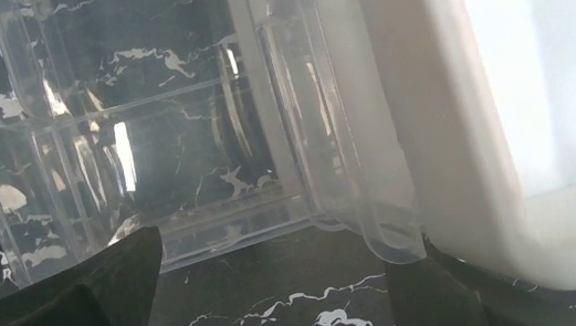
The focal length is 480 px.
From where this photo was taken, how far away is the point at x=94, y=163? Roughly is fine.
=> Approximately 289 millimetres.
The point at x=419, y=40 and the point at x=116, y=10: which of them is farther from the lens?
=> The point at x=116, y=10.
Is the point at x=526, y=251 set back farther from the camera than the point at x=166, y=189? Answer yes or no.
=> No.
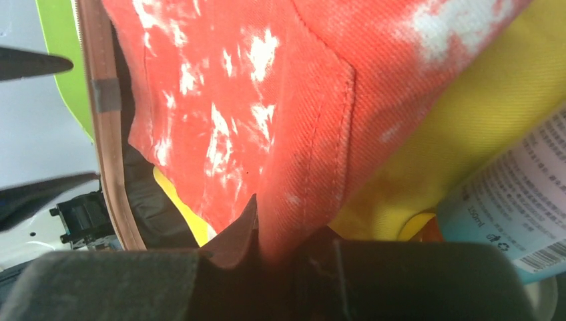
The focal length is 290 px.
From where this photo was taken, how far away is the point at x=545, y=91? Roughly is fine.
=> Approximately 98 millimetres.
The point at x=412, y=71 and the point at x=142, y=167: which of them is farther from the lens?
=> The point at x=142, y=167.
Is the point at x=327, y=72 set back farther from the camera than the point at x=424, y=293? Answer yes or no.
=> Yes.
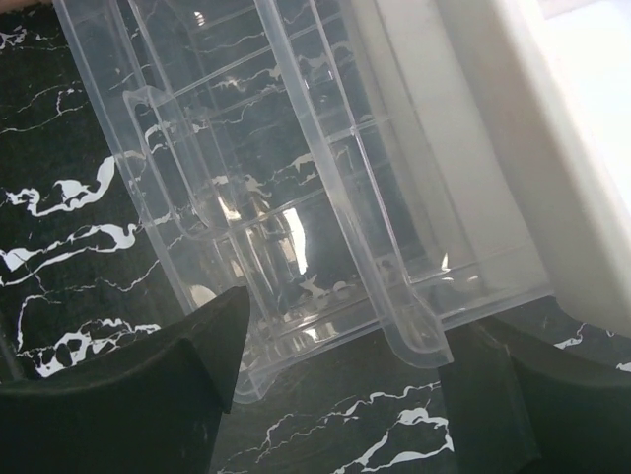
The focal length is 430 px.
From where this photo was taken, how far away is the point at x=68, y=150? Roughly is fine.
=> Approximately 312 millimetres.
The point at x=152, y=310 and the point at x=479, y=382: which of them is farther from the lens?
=> The point at x=152, y=310.
Is the point at x=90, y=368 set back farther from the camera than the point at x=360, y=388? Answer yes or no.
=> No.
